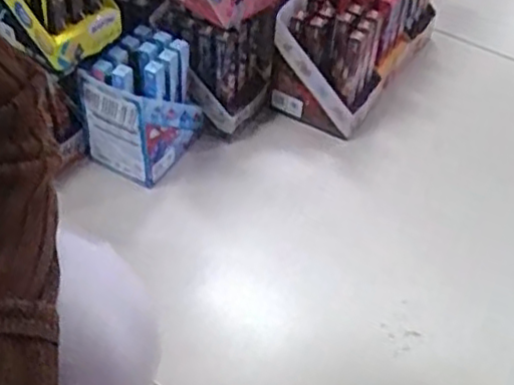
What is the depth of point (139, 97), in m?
0.926
